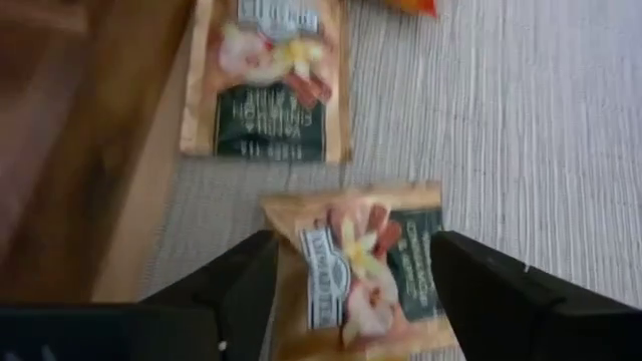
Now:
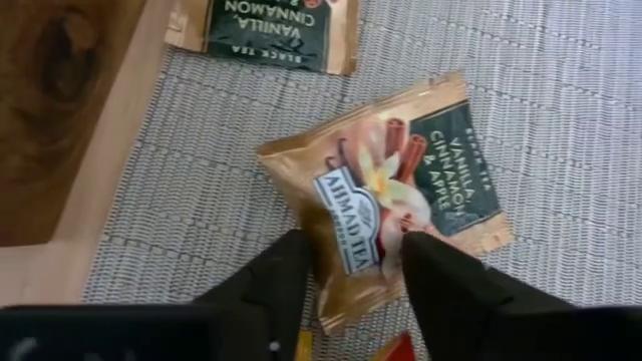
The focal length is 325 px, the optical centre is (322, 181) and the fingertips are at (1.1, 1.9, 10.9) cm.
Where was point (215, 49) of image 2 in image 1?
[224, 153]
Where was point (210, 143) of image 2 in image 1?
[223, 239]
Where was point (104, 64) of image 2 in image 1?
[127, 177]
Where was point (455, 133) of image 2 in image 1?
[427, 230]
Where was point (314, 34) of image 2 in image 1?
[312, 130]
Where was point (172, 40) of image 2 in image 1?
[184, 148]
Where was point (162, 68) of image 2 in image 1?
[175, 174]
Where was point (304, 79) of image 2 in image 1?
[305, 171]
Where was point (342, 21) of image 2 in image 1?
[336, 116]
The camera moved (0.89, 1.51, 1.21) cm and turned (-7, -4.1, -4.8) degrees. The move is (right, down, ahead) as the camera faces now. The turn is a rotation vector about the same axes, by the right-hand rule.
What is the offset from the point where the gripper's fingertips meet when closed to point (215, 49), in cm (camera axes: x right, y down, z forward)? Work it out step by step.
Same point in image 1: (224, 153)
Lens distortion: small
Corrected for the turn = (224, 153) rotated by (7, 4.1, 4.8) degrees = (252, 106)
Shift in y = 106 − 49 = 57 px
Pixels from centre = 106 − 181 = -75 px
Depth = (focal length × move down − pixels from centre × move ahead) ÷ shift = (325 × 1.51 − (-75) × 1.21) ÷ 57 = (490.75 − (-90.75)) ÷ 57 = 581.5 ÷ 57 = 10.2 cm
Right of the camera = (x − centre x) × depth ÷ focal length = (215 − 322) × 10.2 ÷ 325 = -3.4 cm
Down from the camera = (y − centre y) × depth ÷ focal length = (49 − 181) × 10.2 ÷ 325 = -4.1 cm
From the fingertips = (right, down, depth) − fingertips = (-3.4, -4.1, 10.2) − (1.1, 1.9, 10.9) = (-4.5, -6.0, -0.7) cm
If I closed now, would that point be between the fingertips? no
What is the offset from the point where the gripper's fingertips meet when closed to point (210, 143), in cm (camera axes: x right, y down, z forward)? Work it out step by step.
Same point in image 1: (223, 239)
Lens distortion: small
Corrected for the turn = (223, 239) rotated by (7, 4.1, 4.8) degrees = (246, 191)
Shift in y = 191 − 143 = 48 px
Pixels from centre = 191 − 181 = 10 px
Depth = (focal length × move down − pixels from centre × move ahead) ÷ shift = (325 × 1.51 − 10 × 1.21) ÷ 48 = (490.75 − 12.1) ÷ 48 = 478.65 ÷ 48 = 10.0 cm
Right of the camera = (x − centre x) × depth ÷ focal length = (210 − 322) × 10.0 ÷ 325 = -3.4 cm
Down from the camera = (y − centre y) × depth ÷ focal length = (143 − 181) × 10.0 ÷ 325 = -1.2 cm
From the fingertips = (right, down, depth) − fingertips = (-3.4, -1.2, 10.0) − (1.1, 1.9, 10.9) = (-4.5, -3.1, -0.9) cm
If I closed now, would that point be between the fingertips? no
